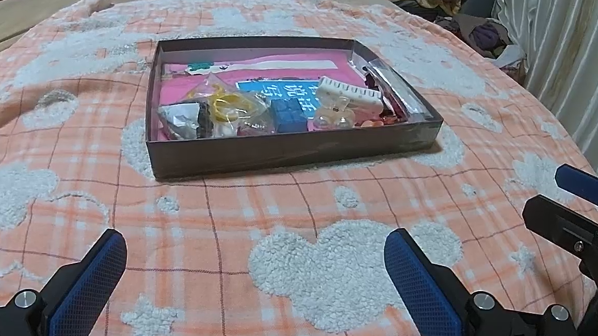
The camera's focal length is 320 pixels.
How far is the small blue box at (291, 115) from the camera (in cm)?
31.0
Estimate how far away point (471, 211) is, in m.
0.25
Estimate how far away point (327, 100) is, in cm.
32.2
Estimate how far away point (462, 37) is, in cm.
129.5
